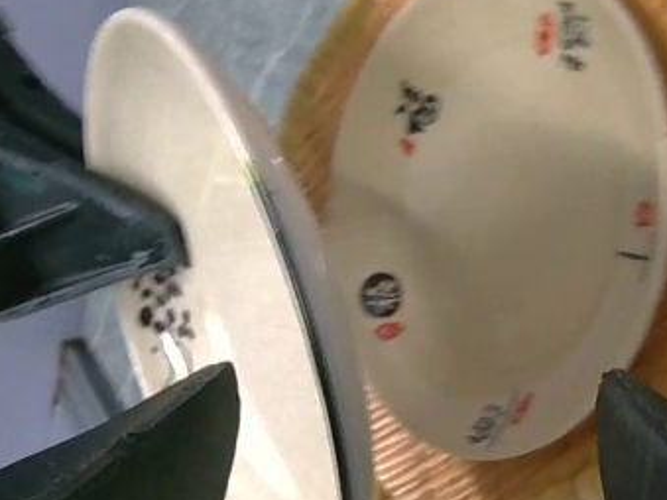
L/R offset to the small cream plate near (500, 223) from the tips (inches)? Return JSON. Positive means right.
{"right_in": 0.9}
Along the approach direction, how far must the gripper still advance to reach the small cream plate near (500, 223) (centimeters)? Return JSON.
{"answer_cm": 8.6}
